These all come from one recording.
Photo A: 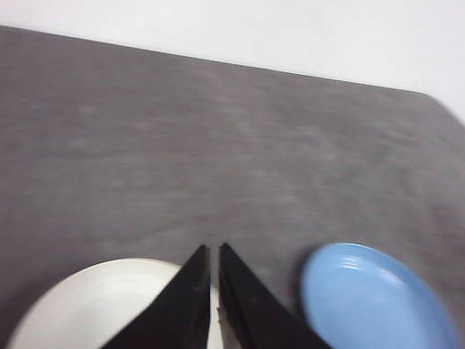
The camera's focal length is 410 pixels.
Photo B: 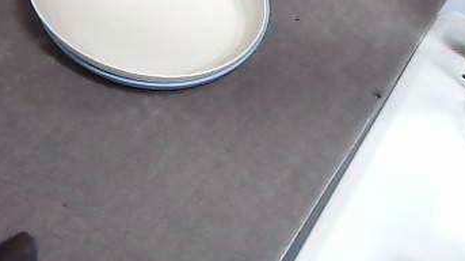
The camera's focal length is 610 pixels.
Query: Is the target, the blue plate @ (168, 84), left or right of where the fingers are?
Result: Left
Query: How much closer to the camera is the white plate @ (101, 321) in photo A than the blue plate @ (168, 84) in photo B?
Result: 12.0 cm
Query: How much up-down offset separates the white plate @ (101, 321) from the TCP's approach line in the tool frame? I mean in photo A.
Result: 20.3 cm down
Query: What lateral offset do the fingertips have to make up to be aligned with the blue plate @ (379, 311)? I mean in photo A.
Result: 19.7 cm to the right
